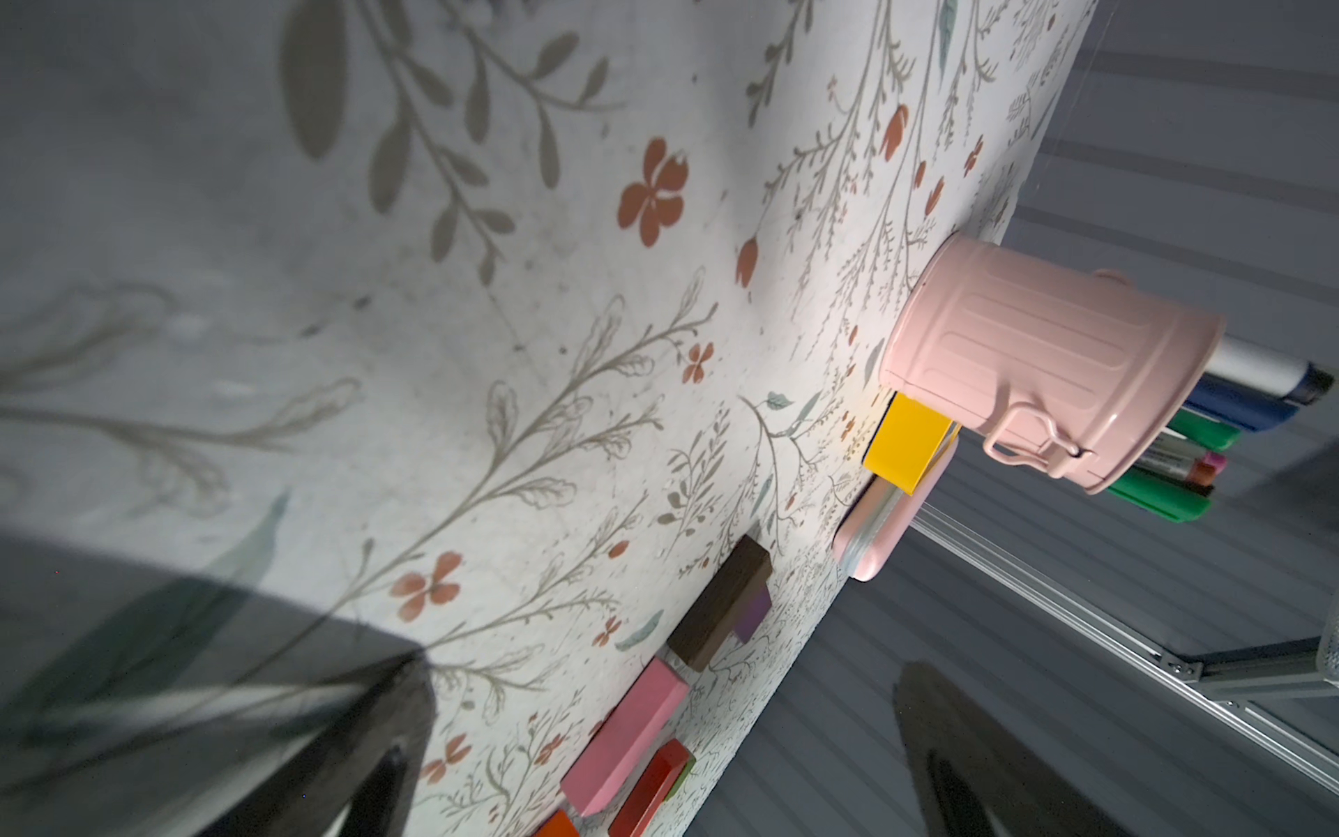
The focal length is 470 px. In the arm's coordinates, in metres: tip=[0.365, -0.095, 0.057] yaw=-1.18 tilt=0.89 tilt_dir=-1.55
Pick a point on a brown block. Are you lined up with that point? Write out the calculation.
Brown block: at (721, 605)
Going straight down, the gripper lands at: (548, 566)
Error right in the picture ≈ 0.065 m
Error up in the picture ≈ -0.102 m
Picture right, in the arm's axes = (cos(yaw), sin(yaw)) = (cos(-1.18), sin(-1.18)) = (0.381, -0.925)
Picture up, in the arm's axes = (-sin(yaw), cos(yaw)) = (0.925, 0.381)
Move = error right × picture right + error up × picture up = 0.065 × (0.381, -0.925) + (-0.102) × (0.925, 0.381) = (-0.070, -0.099) m
New position = tip + move = (0.365, -0.095) + (-0.070, -0.099) = (0.295, -0.194) m
Length of the move = √((-0.070)² + (-0.099)²) = 0.121 m
Lined up (within 0.02 m)? 0.121 ≥ 0.02, so no
